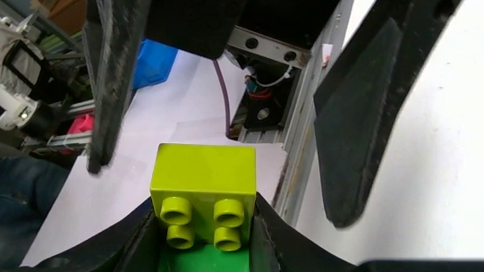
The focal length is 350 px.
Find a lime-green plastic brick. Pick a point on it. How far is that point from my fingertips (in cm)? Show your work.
Where the fingertips would meet: at (209, 198), depth ≈ 14.9 cm
Lime-green plastic brick: at (202, 187), depth ≈ 10.3 cm
Ahead = object depth − fingertip depth = 10.3 − 14.9 = -4.6 cm
Right of the fingertips ≈ 0.0 cm
Down from the fingertips ≈ -0.8 cm
Straight-line distance = √(ahead² + right² + down²) = √((-4.6)² + 0.0² + (-0.8)²) = 4.7 cm
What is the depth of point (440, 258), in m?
0.303
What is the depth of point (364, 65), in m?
0.126
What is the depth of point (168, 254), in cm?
12.1
